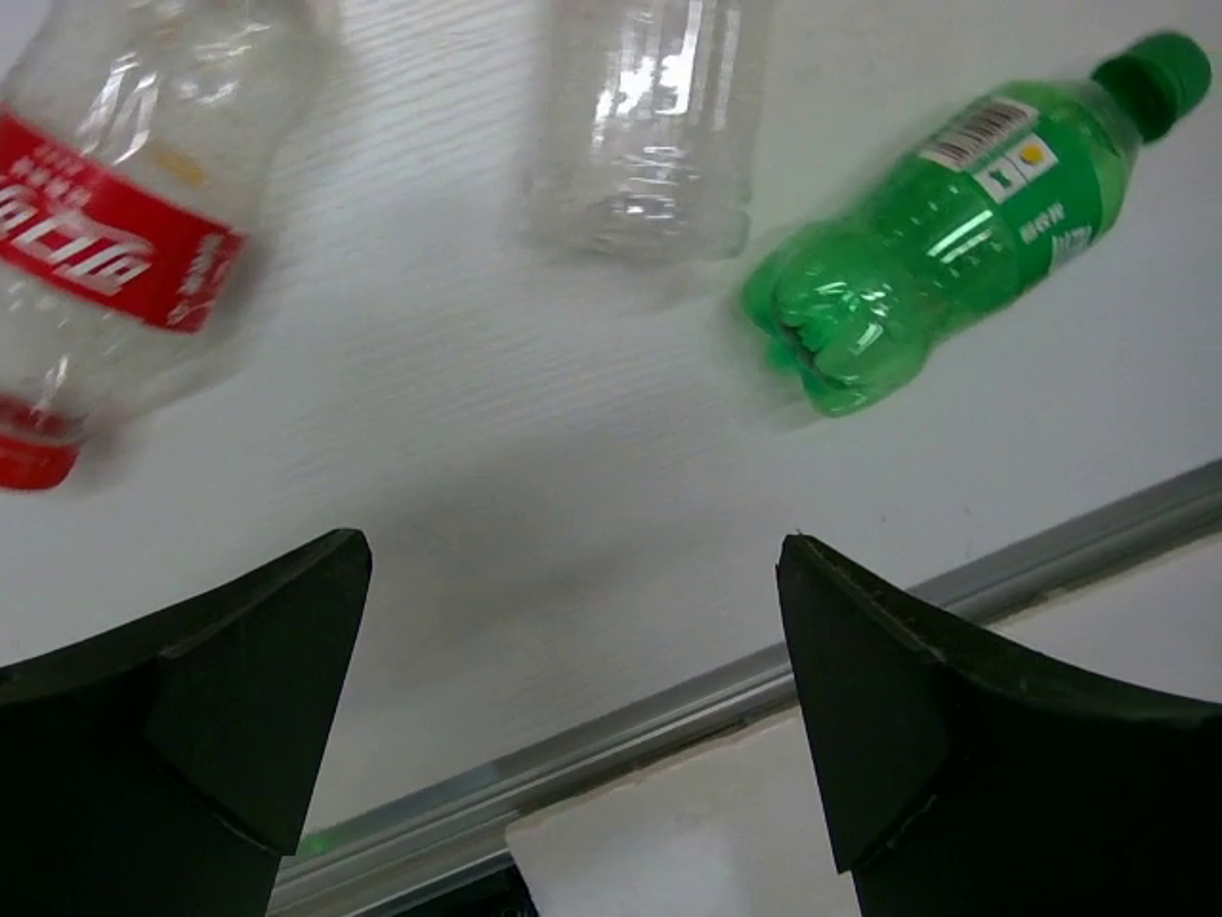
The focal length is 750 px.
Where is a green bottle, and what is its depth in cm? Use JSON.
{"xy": [1020, 186], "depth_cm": 21.5}
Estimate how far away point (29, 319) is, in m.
0.181
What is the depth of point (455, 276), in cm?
24.6
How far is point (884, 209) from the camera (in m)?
0.227
